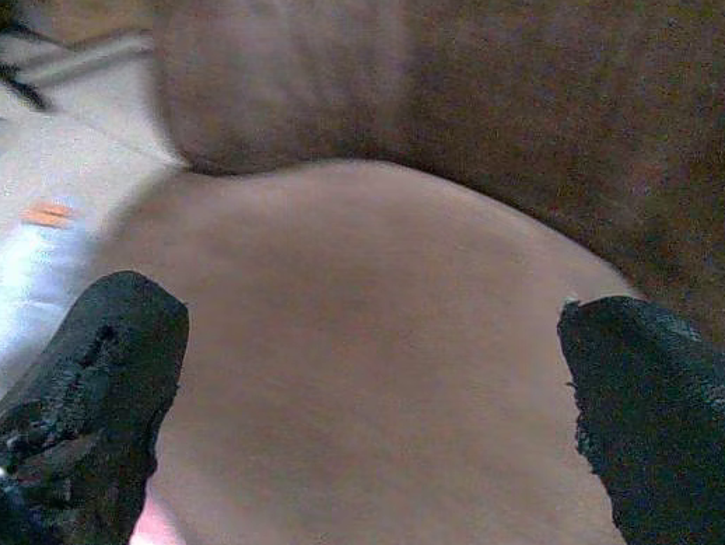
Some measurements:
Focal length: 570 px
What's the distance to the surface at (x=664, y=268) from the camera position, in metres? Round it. 0.58 m
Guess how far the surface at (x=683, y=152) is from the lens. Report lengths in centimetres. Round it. 55 cm
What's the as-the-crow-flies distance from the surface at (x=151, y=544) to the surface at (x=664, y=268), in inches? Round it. 21 in
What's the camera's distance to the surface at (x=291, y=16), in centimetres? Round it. 64 cm
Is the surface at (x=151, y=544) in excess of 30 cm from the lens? Yes
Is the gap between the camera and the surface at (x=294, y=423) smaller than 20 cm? No
